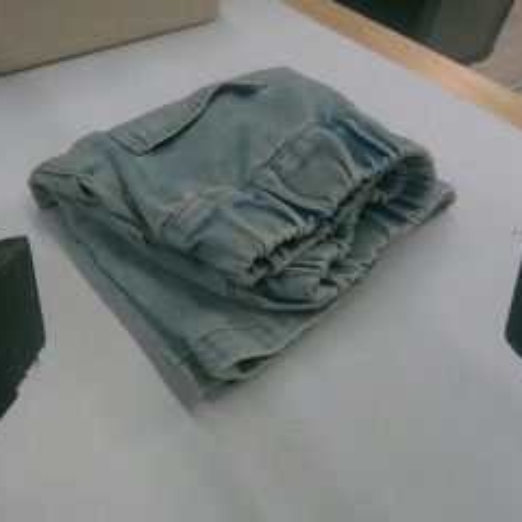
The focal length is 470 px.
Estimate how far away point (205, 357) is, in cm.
18.9
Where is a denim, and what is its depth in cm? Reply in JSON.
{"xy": [235, 203], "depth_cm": 22.3}
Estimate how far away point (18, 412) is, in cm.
19.8
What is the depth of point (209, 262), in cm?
20.7
